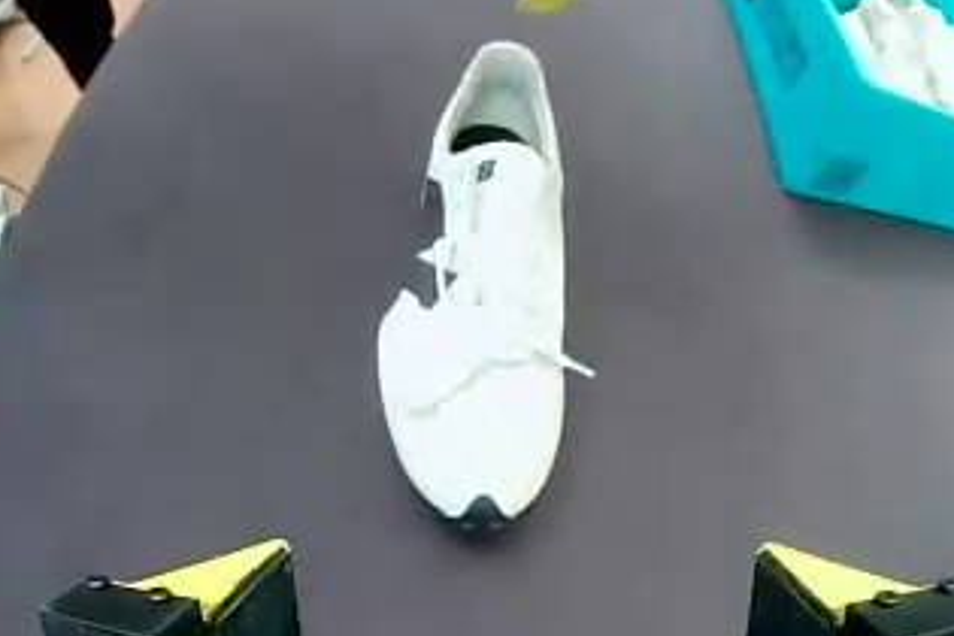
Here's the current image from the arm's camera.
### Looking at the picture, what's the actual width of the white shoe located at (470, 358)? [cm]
10.5 cm

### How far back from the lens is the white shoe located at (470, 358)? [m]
0.330 m

